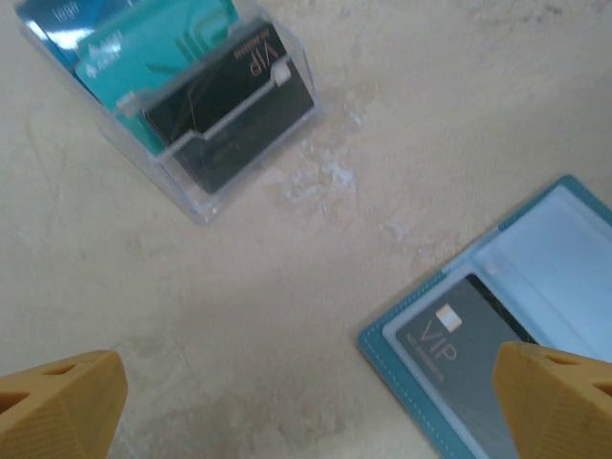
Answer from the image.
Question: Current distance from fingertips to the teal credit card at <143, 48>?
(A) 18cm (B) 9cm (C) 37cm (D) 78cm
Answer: A

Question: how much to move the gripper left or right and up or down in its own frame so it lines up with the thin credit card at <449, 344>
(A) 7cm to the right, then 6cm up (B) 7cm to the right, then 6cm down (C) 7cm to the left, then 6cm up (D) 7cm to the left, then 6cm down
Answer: B

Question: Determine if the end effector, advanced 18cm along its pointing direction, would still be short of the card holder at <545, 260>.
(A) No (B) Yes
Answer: A

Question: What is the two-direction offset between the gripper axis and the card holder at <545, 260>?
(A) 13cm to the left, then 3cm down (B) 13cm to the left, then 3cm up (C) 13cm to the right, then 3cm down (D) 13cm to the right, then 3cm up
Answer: C

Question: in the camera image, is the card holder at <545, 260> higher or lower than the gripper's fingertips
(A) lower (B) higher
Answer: B

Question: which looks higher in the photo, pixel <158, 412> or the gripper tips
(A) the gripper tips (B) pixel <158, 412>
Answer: A

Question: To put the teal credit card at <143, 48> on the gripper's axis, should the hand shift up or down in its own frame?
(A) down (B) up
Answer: B

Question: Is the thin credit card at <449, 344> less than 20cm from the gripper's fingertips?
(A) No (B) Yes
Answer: B

